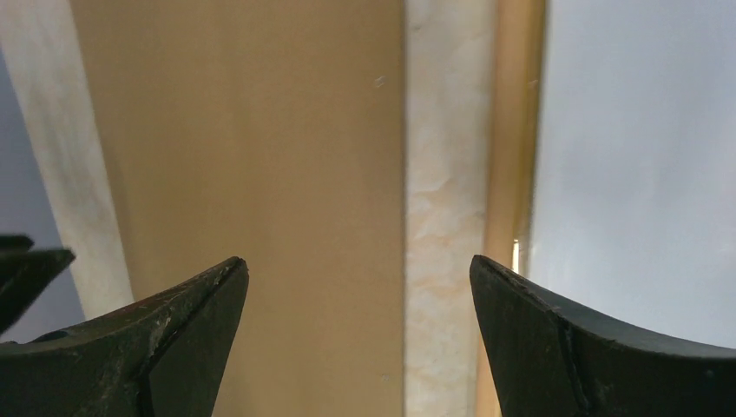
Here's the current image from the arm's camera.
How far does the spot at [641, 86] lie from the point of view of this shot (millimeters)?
I'd say 165 mm.
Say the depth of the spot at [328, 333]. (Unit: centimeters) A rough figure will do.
The camera is 28 cm from the spot at [328, 333].
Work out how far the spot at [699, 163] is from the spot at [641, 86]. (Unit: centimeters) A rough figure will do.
The distance is about 4 cm.
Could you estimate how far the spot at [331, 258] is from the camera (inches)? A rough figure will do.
Looks like 10 in.
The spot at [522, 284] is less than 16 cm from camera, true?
yes
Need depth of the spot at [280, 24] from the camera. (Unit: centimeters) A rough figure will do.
The depth is 24 cm.
